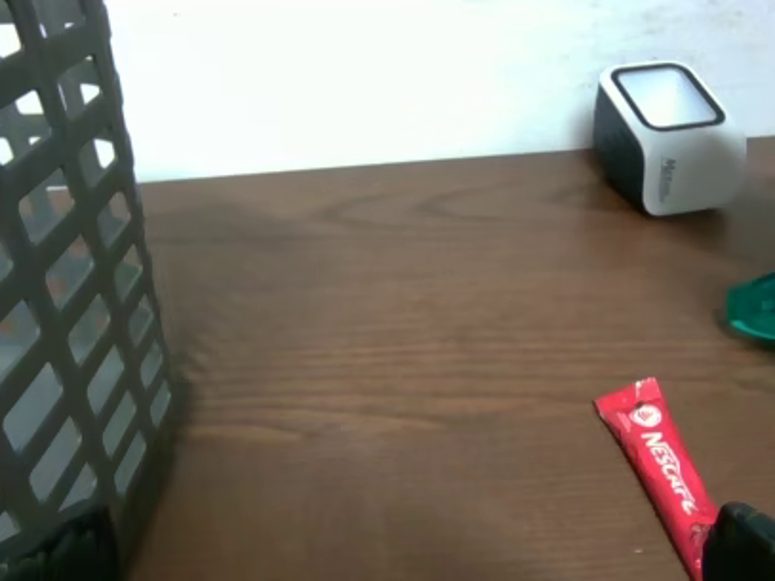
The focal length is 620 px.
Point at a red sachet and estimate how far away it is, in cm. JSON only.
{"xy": [633, 410], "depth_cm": 31.3}
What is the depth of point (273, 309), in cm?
41.5
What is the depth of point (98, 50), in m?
0.207
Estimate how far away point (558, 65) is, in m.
0.556
